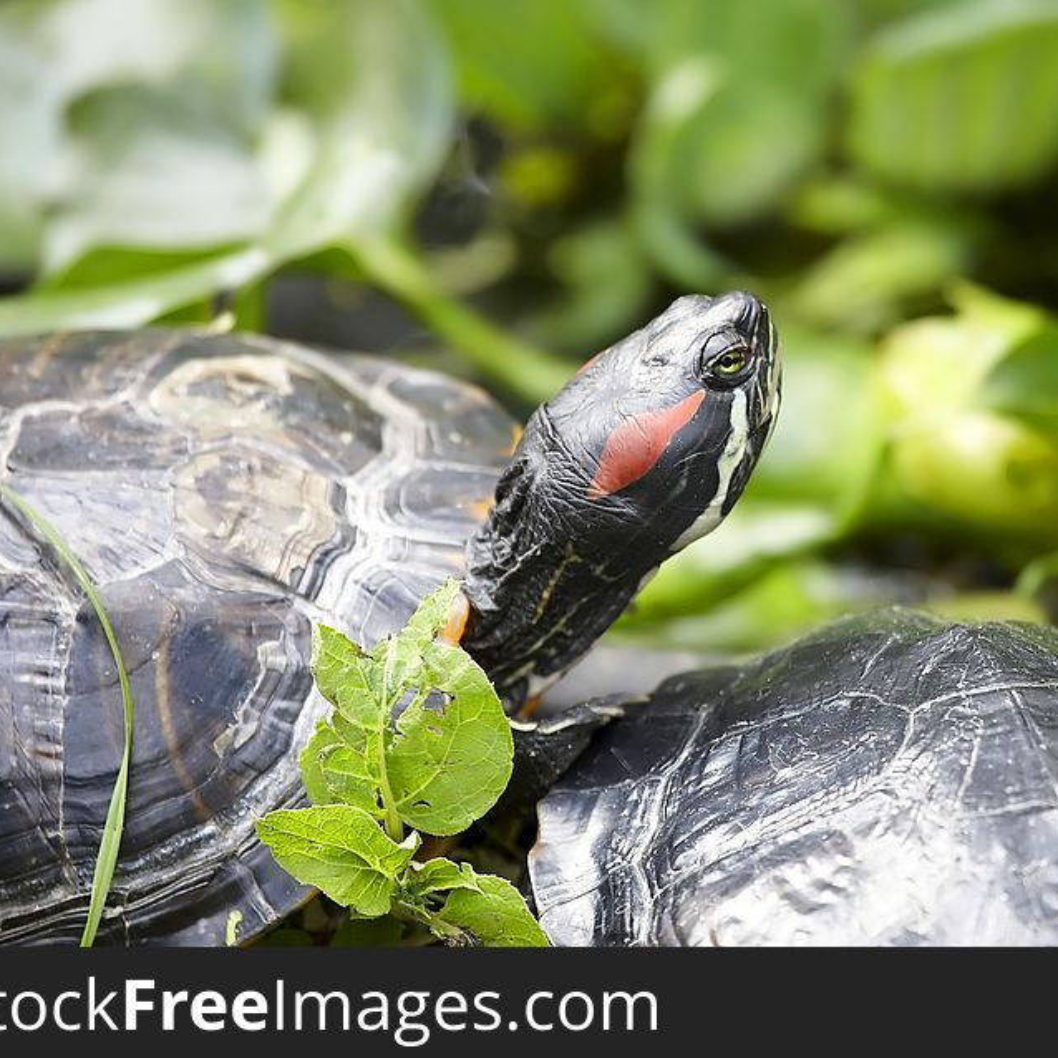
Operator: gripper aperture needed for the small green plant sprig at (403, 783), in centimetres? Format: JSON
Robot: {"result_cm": 5}
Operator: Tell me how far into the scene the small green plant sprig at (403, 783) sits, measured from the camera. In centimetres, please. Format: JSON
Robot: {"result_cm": 37}
